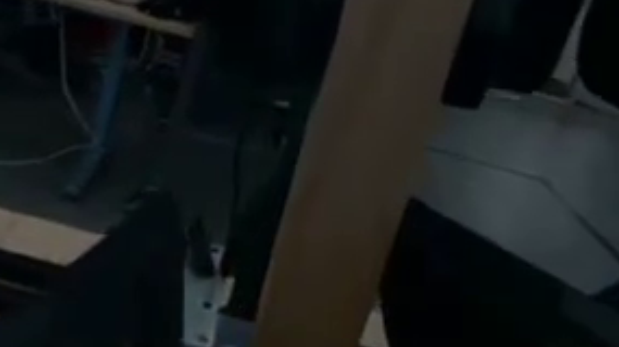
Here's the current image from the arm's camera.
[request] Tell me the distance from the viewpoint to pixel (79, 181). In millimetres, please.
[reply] 2681 mm
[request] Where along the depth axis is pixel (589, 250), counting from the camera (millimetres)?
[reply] 3593 mm
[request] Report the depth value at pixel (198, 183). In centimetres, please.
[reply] 300.6 cm
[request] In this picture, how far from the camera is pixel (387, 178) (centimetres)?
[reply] 8.8 cm
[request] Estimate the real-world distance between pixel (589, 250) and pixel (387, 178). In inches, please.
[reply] 148.1 in
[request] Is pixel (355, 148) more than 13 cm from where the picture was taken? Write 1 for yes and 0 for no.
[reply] 0
